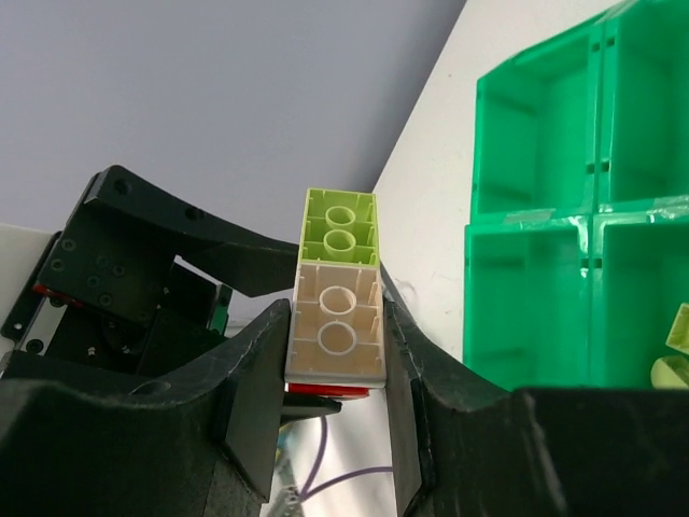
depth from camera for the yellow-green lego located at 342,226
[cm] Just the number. 17.7
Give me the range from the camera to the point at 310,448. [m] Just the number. 0.828
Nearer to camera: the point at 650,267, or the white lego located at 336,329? white lego located at 336,329
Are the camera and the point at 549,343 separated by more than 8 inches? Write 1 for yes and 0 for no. 1
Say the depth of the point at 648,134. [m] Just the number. 0.305
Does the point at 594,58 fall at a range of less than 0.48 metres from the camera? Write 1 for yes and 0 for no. 1
